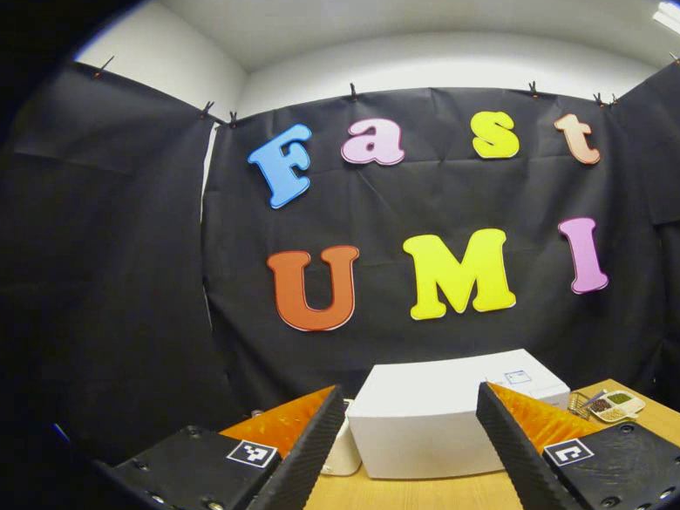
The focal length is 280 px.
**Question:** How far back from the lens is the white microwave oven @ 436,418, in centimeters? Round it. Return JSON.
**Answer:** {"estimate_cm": 35}

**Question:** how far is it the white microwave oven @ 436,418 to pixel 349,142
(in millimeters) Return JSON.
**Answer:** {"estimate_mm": 959}

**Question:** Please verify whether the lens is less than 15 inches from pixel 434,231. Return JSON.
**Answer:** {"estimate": false}

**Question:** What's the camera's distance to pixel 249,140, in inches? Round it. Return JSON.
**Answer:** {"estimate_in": 40}

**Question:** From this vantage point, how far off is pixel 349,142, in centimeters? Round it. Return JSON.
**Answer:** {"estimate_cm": 93}

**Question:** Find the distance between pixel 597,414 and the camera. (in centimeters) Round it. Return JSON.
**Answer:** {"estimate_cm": 35}

